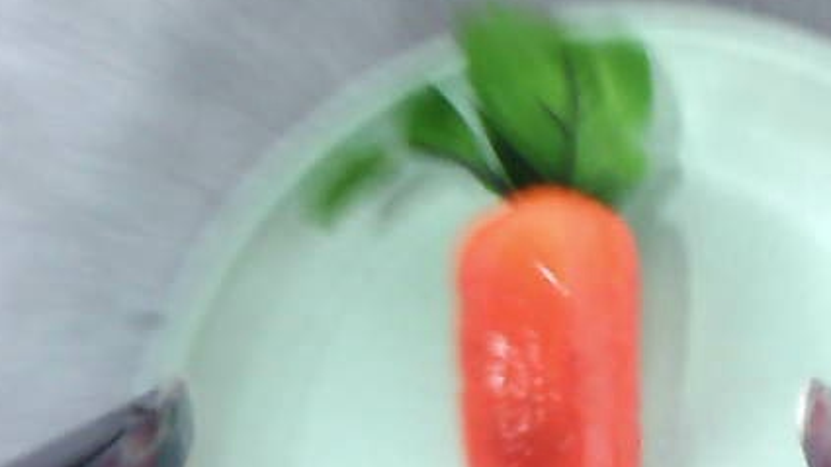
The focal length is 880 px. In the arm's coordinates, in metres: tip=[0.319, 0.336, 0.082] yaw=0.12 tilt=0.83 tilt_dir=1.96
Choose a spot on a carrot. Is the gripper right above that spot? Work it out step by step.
Carrot: pixel (544, 391)
Going straight down, the gripper lands at: (553, 448)
Error right in the picture ≈ -0.001 m
Error up in the picture ≈ 0.010 m
Picture right, in the arm's axes = (cos(yaw), sin(yaw)) = (cos(0.12), sin(0.12)) = (0.993, 0.120)
Picture up, in the arm's axes = (-sin(yaw), cos(yaw)) = (-0.120, 0.993)
Move = error right × picture right + error up × picture up = -0.001 × (0.993, 0.120) + 0.010 × (-0.120, 0.993) = (-0.002, 0.010) m
Goal = tip + move = (0.319, 0.336) + (-0.002, 0.010) = (0.317, 0.346) m
Distance to move = √((-0.002)² + 0.010²) = 0.010 m
Lined up (within 0.02 m)? 0.010 < 0.02, so yes
